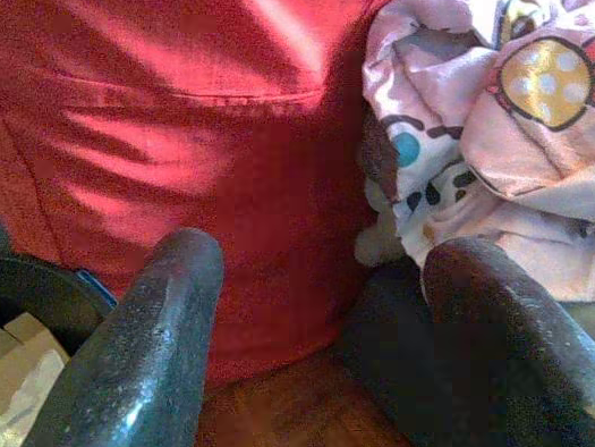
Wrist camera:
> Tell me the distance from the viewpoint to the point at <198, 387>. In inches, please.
Close to 3.1 in.
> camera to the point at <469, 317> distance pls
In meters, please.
That's 0.084 m.
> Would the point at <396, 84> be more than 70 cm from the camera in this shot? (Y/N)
N
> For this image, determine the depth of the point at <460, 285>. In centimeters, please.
Close to 8.9 cm.
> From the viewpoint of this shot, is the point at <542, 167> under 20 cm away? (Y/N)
N
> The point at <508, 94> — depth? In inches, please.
It's 13.4 in away.
